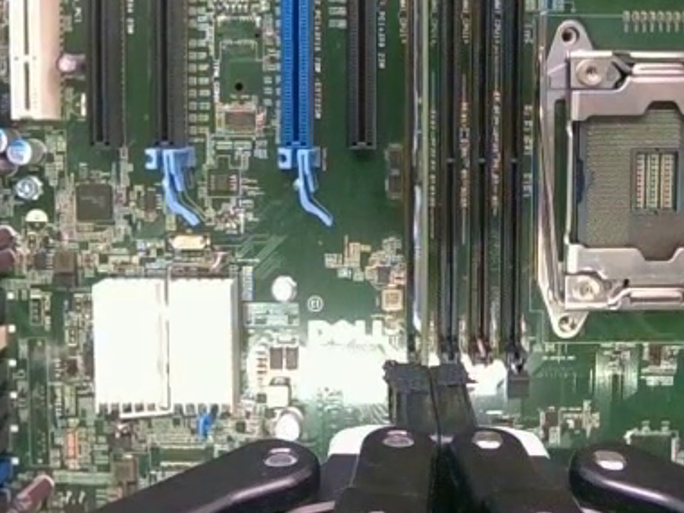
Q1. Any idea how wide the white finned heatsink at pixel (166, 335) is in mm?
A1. The white finned heatsink at pixel (166, 335) measures 44 mm across.

